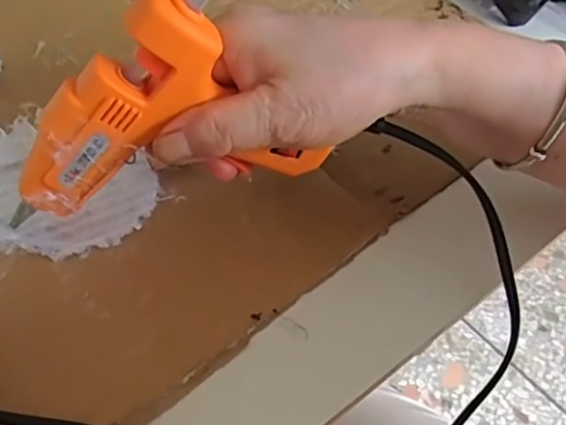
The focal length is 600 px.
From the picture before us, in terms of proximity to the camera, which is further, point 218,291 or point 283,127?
point 218,291

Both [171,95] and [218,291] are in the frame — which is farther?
[218,291]

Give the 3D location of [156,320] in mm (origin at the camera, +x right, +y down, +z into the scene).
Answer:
(-57, 49, 268)

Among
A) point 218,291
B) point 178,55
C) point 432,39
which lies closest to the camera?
point 178,55

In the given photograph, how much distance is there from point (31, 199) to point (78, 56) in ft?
0.455

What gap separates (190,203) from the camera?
305 millimetres

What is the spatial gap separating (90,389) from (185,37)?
0.146 m

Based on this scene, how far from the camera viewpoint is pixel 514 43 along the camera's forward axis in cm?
27.2

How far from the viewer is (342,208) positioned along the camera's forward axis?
0.325m

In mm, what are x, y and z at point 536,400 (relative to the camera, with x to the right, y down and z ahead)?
(464, 344, 1126)

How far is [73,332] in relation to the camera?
0.847 ft

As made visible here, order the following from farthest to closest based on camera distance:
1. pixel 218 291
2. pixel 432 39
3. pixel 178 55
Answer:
1. pixel 218 291
2. pixel 432 39
3. pixel 178 55

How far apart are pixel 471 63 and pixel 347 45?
5.6 cm

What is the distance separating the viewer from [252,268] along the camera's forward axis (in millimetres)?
292

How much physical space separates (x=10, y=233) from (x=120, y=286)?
6.0cm

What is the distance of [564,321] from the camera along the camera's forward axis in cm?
123.4

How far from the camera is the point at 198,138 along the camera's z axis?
0.801 ft

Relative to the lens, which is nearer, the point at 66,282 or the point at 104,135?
the point at 104,135

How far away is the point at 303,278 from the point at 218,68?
10.8 cm

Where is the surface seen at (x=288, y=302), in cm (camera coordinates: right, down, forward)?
(0.3, 4.3, 28.7)

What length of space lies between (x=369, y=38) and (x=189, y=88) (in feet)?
0.248

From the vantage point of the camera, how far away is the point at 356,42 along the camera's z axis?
0.246 meters

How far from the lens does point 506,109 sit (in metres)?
0.268
